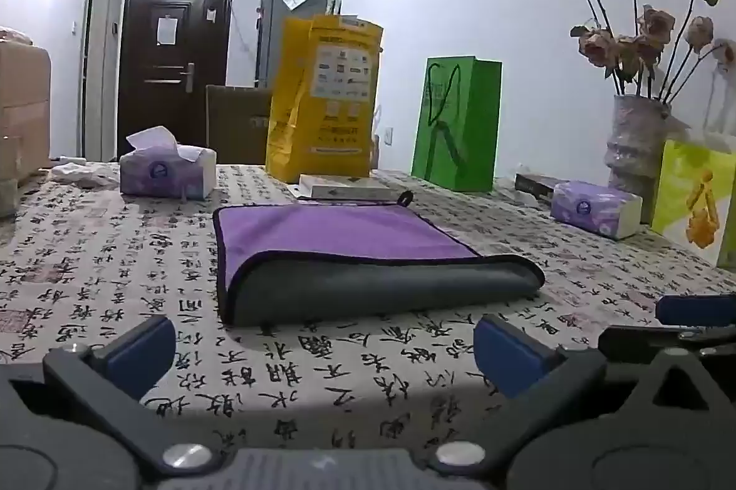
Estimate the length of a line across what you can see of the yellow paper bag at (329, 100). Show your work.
Actual size: about 19.0 cm
Endpoints: (272, 95), (374, 104)
Apparent size = sqrt((374 - 272)^2 + (104 - 95)^2) = 102 px
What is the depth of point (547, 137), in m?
1.189
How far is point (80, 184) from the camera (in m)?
0.686
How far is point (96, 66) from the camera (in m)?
3.814
